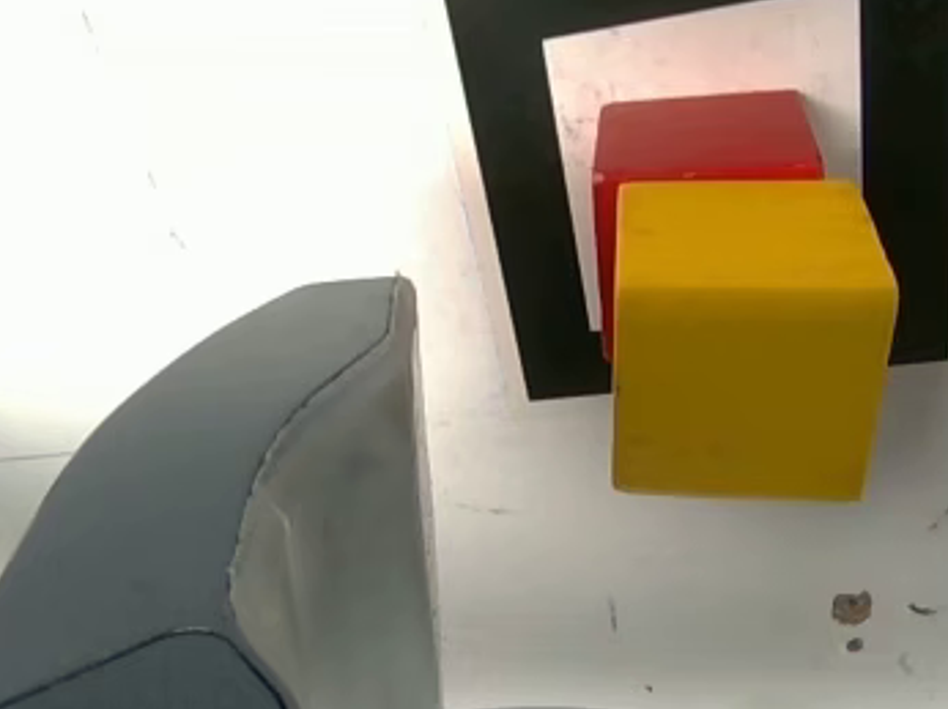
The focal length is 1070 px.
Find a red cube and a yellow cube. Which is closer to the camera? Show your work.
Red cube: at (719, 138), depth ~ 20.1 cm
Yellow cube: at (754, 283), depth ~ 15.7 cm
Compare the depths: 15.7 < 20.1
Answer: yellow cube
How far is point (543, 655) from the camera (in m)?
0.32
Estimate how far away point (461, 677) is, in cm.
33.0
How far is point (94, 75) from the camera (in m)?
0.24
